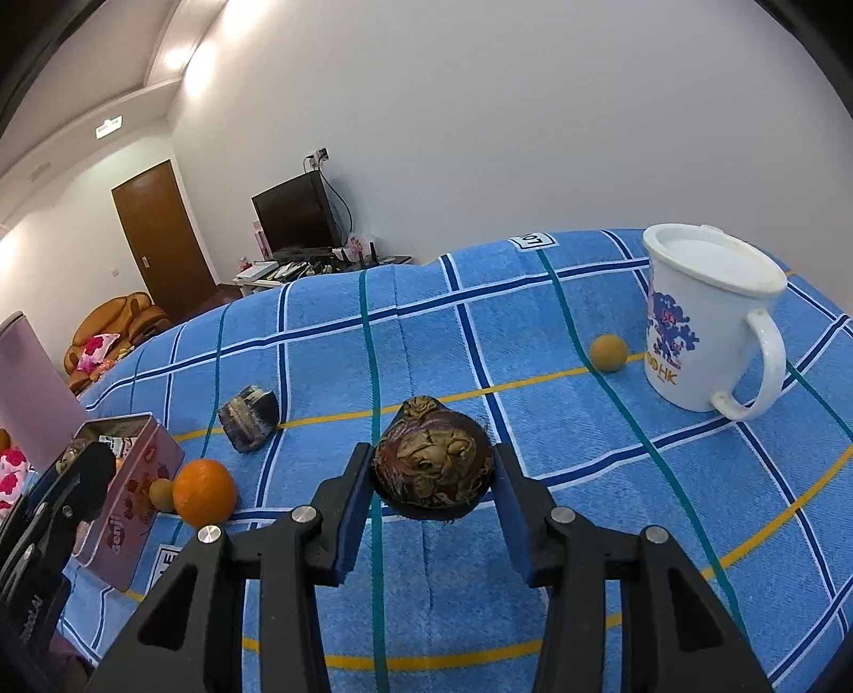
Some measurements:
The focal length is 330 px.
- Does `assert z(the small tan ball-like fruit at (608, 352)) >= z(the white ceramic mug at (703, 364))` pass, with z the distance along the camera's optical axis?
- yes
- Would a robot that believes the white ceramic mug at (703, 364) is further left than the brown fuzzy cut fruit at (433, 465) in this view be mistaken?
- yes
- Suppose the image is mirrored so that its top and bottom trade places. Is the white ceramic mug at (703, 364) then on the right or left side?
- right
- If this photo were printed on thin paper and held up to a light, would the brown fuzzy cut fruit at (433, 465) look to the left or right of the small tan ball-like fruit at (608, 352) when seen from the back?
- right
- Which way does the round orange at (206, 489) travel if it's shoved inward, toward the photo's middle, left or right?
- right
